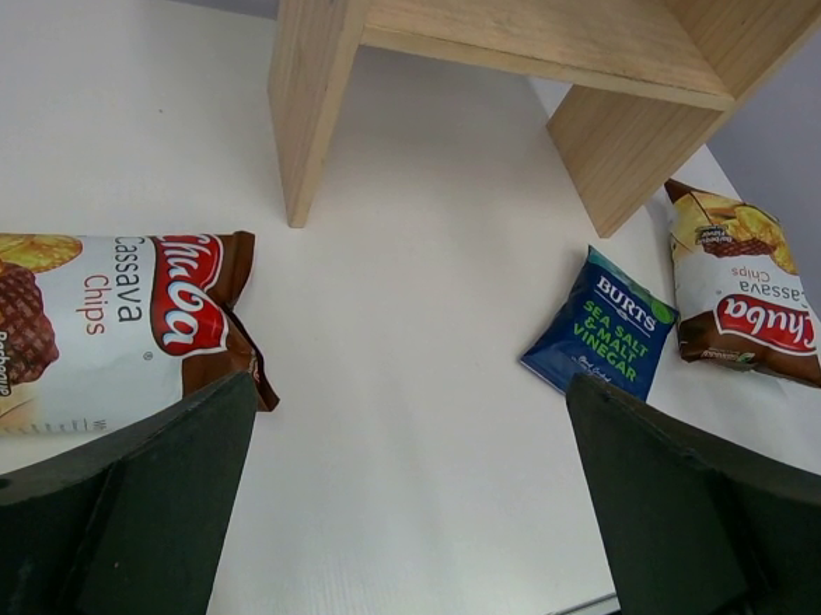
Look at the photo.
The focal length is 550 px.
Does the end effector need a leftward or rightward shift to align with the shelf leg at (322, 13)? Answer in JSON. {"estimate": "left"}
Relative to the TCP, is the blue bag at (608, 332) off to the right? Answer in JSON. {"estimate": true}
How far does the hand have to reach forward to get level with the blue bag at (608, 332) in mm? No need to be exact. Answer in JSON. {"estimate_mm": 267}
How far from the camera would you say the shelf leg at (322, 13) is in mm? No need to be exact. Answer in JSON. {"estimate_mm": 399}
